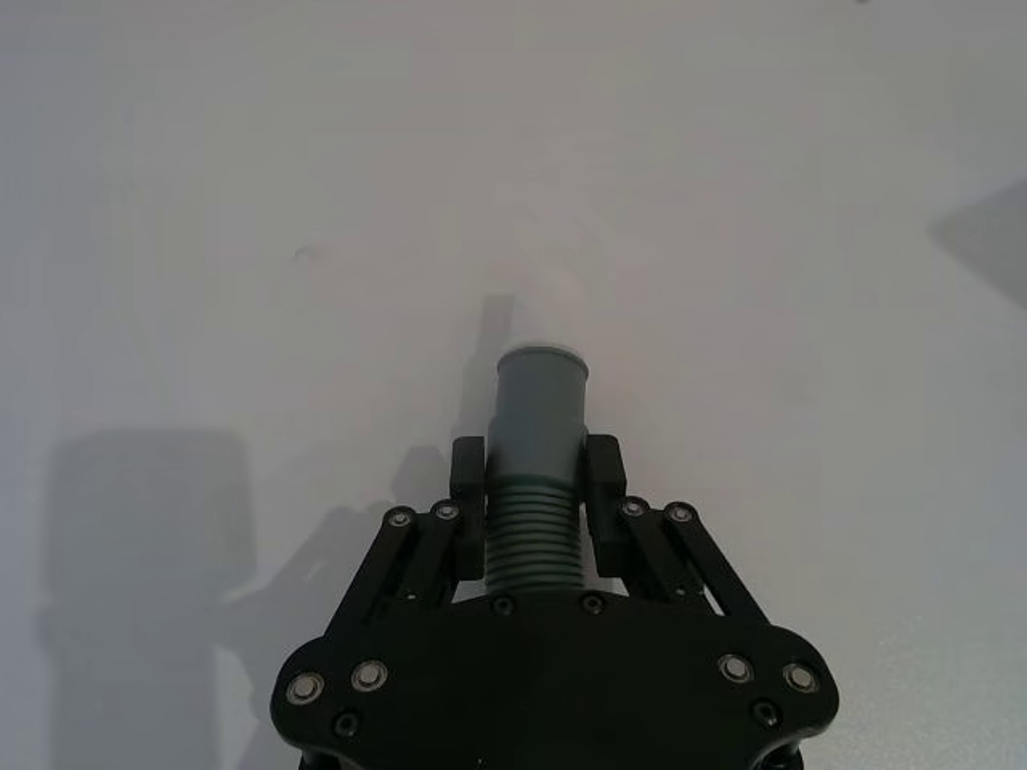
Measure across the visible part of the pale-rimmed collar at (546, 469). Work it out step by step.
Real size ~ 2.3 cm
Endpoints: (487, 468), (580, 471)
Apparent size = sqrt((580 - 487)**2 + (471 - 468)**2) = 93 px
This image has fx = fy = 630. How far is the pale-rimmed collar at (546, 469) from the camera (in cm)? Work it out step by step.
Depth = focal length * real size / apparent size = 630 * 2.3 / 93 = 15.6 cm
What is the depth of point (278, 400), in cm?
20.0
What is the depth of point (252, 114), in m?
0.248
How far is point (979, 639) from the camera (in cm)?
15.8
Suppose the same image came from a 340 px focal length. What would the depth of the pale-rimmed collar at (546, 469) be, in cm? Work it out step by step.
Depth = focal length * real size / apparent size = 340 * 2.3 / 93 = 8.4 cm
